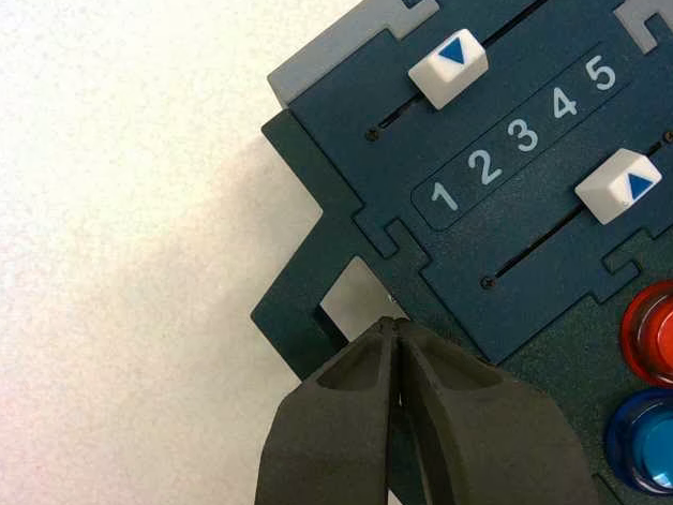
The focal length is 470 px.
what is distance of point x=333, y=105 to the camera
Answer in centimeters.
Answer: Depth: 11.9 cm.
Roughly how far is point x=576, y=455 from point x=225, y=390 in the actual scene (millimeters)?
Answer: It comes to 154 mm.
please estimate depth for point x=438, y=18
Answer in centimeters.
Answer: 11.8 cm, roughly.
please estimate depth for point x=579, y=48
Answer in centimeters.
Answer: Its depth is about 11.9 cm.
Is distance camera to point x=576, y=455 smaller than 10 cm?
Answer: yep
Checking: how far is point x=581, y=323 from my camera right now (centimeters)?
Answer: 12.3 cm from the camera.
